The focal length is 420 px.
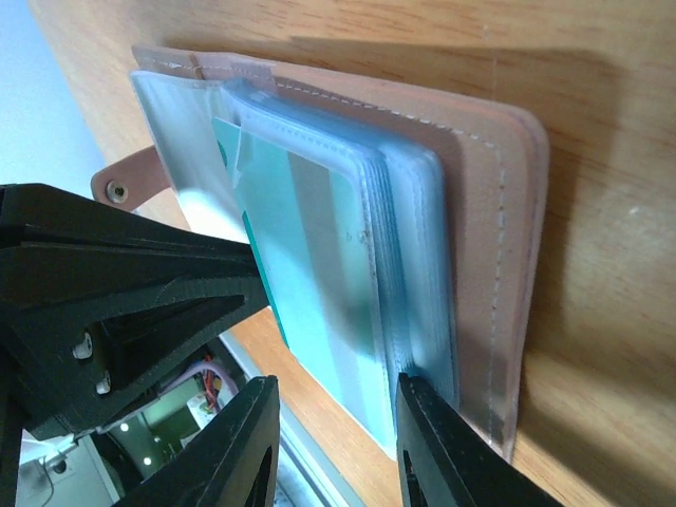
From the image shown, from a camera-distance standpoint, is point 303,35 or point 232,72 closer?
point 303,35

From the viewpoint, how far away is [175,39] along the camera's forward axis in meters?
0.13

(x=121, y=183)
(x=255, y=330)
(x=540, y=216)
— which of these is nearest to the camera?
(x=540, y=216)

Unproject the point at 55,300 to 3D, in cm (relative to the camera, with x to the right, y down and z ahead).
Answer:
(-6.4, 1.1, 9.4)

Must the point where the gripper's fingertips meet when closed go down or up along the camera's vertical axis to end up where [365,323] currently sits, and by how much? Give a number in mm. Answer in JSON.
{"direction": "up", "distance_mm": 19}

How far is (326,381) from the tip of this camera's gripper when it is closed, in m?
0.04

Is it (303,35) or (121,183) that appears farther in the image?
(121,183)

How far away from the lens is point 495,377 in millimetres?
73

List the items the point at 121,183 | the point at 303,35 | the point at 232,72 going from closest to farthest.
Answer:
the point at 303,35, the point at 232,72, the point at 121,183

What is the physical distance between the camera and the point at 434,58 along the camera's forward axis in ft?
0.19

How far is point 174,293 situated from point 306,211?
0.181 feet

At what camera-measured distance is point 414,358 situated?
8.4 cm

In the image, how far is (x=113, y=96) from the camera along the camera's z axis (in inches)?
10.62

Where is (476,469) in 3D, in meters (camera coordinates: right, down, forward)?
(0.020, 0.030, 0.057)

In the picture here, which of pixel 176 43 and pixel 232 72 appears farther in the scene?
pixel 176 43

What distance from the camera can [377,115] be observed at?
6.6cm

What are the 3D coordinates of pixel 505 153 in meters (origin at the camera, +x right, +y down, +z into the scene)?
(0.021, -0.012, 0.051)

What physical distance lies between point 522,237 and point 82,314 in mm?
99

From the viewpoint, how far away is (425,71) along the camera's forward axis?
60mm

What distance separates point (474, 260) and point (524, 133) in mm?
21

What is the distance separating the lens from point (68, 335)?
10.1 centimetres

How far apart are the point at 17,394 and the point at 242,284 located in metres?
0.06

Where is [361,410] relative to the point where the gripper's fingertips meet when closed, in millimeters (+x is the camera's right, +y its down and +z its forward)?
(7, 11, 20)

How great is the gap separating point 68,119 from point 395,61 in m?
0.62

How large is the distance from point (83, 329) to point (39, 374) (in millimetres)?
15

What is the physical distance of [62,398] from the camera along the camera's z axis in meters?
0.11

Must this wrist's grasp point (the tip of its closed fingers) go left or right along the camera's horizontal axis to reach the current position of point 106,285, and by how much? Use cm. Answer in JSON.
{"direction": "left", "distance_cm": 5.8}
